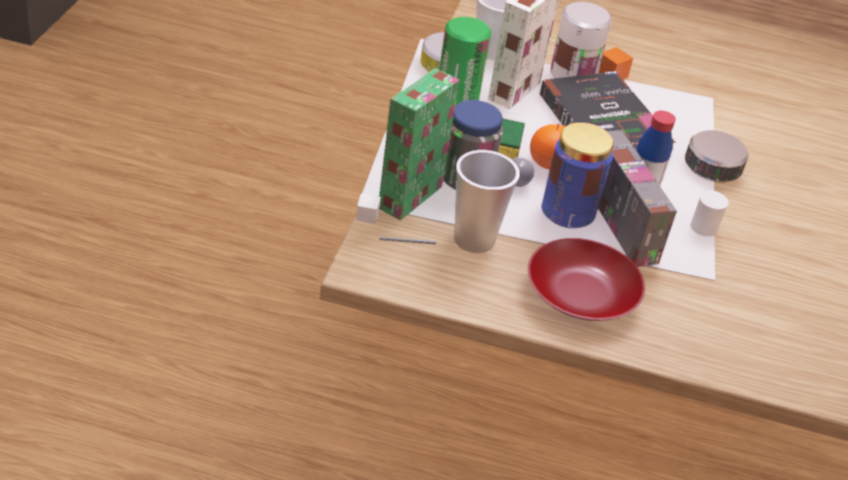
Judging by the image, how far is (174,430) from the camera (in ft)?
6.616

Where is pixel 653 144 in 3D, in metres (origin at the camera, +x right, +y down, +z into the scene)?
(0.295, -0.123, 1.469)

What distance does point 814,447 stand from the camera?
7.101 feet

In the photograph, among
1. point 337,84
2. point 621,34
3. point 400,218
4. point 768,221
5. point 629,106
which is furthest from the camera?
point 337,84

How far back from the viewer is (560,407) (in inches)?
85.21

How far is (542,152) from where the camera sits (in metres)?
1.550

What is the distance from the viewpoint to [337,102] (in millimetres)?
2836

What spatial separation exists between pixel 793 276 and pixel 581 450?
72.6 cm

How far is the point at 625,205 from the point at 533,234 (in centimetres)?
12.3

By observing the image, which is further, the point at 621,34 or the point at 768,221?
the point at 621,34

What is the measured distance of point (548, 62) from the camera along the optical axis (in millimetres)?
1803

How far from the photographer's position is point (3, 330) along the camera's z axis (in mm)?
2145

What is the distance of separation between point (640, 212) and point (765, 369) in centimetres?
24.0

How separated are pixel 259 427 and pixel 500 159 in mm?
863

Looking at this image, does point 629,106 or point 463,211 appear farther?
point 629,106

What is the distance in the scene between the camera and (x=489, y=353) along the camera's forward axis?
2.249 m

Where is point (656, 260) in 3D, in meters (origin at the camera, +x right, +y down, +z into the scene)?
(0.295, 0.026, 1.452)
